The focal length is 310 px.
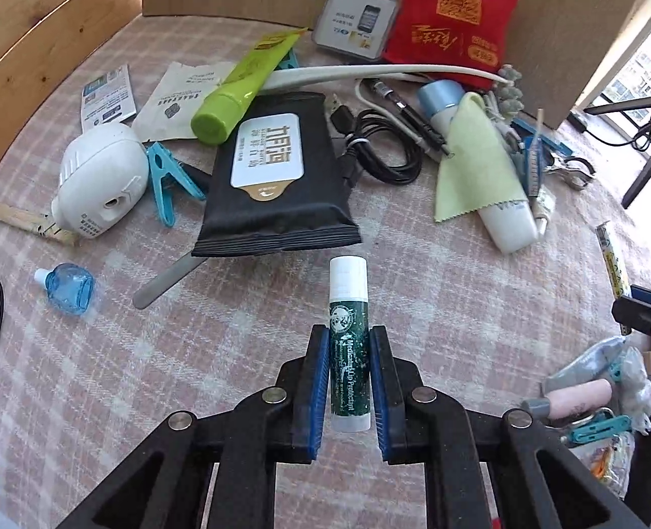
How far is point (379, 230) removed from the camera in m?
0.186

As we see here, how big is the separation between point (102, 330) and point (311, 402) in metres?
0.149

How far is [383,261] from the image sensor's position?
17.9 cm

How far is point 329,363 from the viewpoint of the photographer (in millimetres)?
105

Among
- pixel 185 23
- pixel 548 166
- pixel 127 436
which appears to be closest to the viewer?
pixel 127 436

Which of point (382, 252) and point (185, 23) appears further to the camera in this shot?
point (185, 23)

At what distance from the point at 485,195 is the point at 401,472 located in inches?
6.98

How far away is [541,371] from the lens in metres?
0.161

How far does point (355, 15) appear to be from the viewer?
213 millimetres

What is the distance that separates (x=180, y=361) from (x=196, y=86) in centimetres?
20.5

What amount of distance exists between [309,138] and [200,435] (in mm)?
162

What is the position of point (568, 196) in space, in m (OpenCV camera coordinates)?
(0.225, -0.062, 0.219)

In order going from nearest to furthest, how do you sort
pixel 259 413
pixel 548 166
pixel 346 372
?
pixel 259 413 → pixel 346 372 → pixel 548 166

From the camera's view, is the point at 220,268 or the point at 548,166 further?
the point at 548,166

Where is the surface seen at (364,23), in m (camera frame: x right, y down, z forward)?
(0.030, -0.215, 0.215)

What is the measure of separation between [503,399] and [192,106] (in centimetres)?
28.9

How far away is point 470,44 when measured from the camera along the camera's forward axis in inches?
7.35

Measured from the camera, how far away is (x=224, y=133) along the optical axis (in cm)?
16.9

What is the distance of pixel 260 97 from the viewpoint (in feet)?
0.671

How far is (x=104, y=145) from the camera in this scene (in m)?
0.135

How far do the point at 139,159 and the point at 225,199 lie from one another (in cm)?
6.7

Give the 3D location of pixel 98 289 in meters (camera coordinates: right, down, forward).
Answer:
(-0.144, 0.017, 0.157)

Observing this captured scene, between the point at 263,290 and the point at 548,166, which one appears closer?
the point at 263,290
